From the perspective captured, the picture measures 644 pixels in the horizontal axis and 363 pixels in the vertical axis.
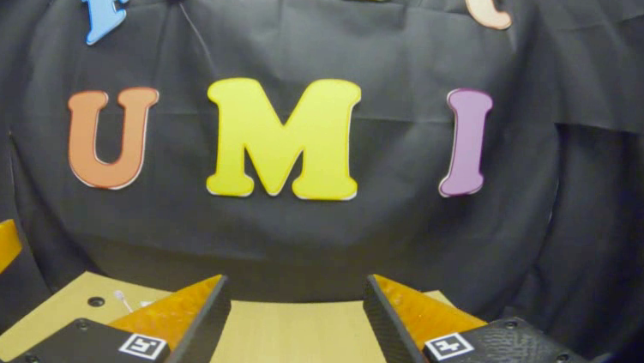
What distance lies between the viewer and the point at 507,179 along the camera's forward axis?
2.295 feet

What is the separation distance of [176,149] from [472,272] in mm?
920

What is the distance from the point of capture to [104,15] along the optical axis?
1.758 ft

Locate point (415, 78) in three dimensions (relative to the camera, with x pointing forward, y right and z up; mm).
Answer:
(646, 243, 292)

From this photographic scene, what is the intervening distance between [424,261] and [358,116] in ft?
1.53

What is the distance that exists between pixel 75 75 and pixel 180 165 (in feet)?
1.74

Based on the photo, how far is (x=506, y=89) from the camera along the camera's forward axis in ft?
2.15

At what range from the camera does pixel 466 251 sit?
72.0 centimetres

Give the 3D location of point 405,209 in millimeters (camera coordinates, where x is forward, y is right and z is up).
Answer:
(689, 211, -79)

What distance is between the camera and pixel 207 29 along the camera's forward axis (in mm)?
583

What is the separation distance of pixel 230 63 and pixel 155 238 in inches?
22.14

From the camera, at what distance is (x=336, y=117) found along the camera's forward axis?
64.6 cm

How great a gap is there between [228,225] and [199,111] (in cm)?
32.9

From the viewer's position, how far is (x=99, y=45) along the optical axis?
55.5cm

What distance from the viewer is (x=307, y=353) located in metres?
0.51

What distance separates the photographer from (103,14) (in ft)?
1.75

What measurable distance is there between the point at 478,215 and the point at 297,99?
1.967 feet

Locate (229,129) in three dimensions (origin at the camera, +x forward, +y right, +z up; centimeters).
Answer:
(63.1, -21.5, 14.2)
